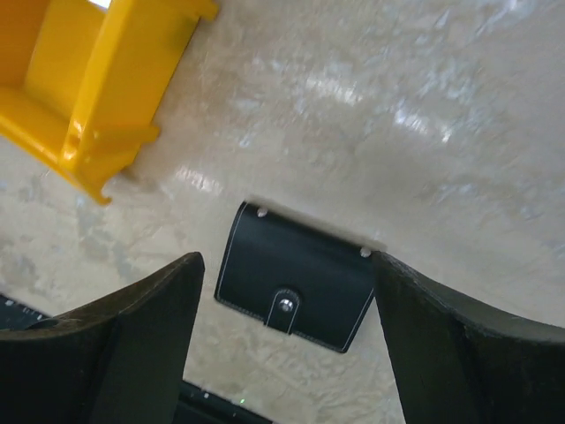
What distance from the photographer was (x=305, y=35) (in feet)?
0.685

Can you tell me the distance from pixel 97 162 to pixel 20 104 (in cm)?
9.8

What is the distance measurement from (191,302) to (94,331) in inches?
2.50

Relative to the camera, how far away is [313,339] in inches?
9.60

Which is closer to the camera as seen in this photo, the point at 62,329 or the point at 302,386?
the point at 62,329

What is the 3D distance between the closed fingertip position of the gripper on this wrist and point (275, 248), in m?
0.080

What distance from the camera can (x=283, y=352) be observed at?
0.895ft

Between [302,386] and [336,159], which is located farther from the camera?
[302,386]

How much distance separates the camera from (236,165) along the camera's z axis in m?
0.240

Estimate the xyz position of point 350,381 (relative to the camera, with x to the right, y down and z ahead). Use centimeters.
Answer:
(4.7, 12.7, 26.7)

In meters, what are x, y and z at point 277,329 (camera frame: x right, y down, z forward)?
(-0.008, 0.079, 0.245)

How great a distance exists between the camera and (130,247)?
0.277 metres

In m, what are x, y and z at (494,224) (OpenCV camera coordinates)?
(0.128, 0.005, 0.215)

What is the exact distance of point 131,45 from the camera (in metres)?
0.167

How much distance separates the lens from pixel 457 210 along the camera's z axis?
21.8cm

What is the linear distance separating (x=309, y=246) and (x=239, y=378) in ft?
0.468

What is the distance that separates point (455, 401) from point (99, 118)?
19.0 cm

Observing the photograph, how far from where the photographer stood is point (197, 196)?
9.94 inches

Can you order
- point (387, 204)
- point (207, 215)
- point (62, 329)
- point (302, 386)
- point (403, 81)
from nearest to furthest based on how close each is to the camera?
point (62, 329), point (403, 81), point (387, 204), point (207, 215), point (302, 386)

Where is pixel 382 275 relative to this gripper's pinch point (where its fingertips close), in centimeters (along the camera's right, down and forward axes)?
(3.7, 0.4, -1.6)

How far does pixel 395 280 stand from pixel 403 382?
0.032 meters

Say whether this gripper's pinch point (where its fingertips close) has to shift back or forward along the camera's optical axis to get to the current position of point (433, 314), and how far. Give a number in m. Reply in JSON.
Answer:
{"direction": "back", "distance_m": 0.062}

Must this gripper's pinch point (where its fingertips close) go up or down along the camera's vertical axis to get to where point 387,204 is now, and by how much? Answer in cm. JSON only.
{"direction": "up", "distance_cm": 2.6}

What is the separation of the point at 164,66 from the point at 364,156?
13.6 centimetres

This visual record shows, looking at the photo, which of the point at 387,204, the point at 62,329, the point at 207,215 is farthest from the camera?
the point at 207,215

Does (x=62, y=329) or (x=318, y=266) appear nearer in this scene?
(x=62, y=329)

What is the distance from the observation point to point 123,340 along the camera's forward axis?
79 mm
